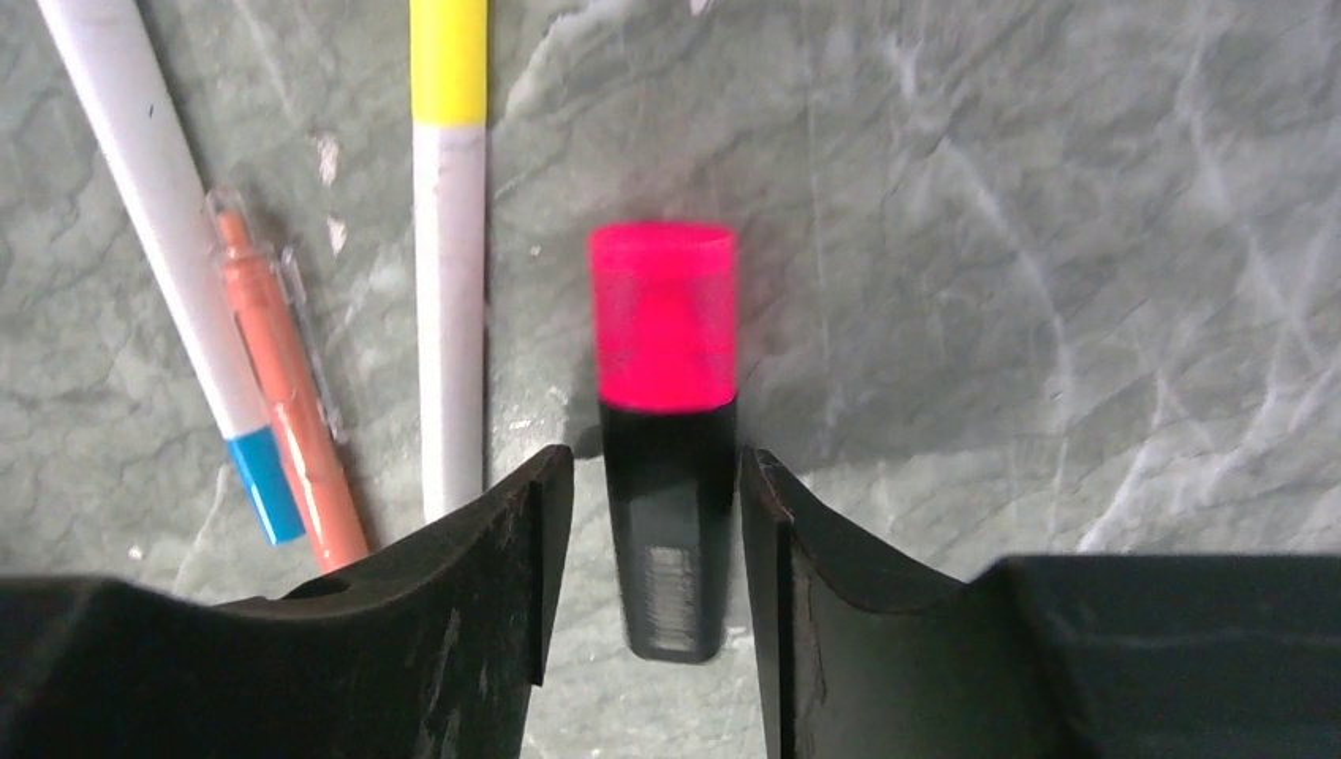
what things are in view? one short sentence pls A highlighter, two white-barrelled markers, an orange pen and black gripper fingers on a veined grey surface.
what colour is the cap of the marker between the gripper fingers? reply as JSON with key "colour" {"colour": "pink"}
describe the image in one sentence A black two-fingered gripper is positioned around a marker on a grey marble-patterned surface, with a few other pens and markers lying to the left.
What's the distance to the pink-capped highlighter at (668, 475) from the camera position? 0.14 metres
What width must the gripper clear to close on the pink-capped highlighter at (668, 475)? 0.03 metres
